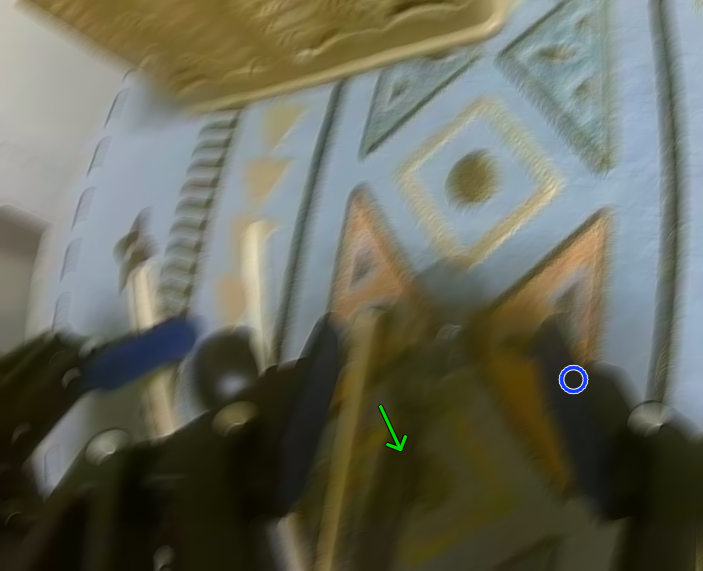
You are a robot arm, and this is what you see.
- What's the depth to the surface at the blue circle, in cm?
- About 8.6 cm
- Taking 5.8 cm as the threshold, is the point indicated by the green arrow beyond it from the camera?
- Yes
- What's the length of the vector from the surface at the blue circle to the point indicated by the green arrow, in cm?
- About 7.2 cm
